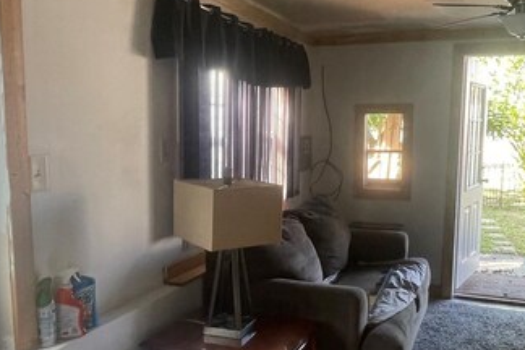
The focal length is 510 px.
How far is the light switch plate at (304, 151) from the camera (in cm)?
441.8
